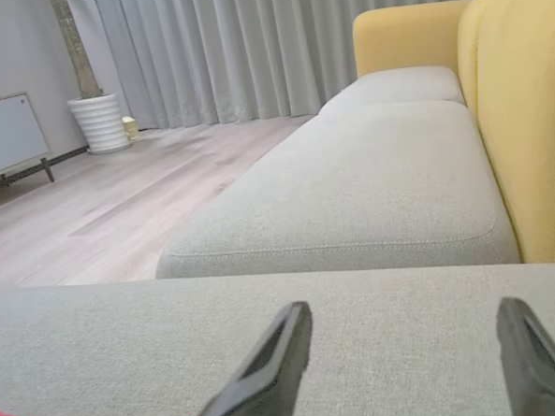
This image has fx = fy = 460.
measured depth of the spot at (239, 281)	0.54 m.
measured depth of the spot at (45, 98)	3.61 m.
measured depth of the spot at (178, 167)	2.91 m.
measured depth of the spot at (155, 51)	4.24 m.
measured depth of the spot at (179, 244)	0.78 m.
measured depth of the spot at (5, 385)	0.42 m.
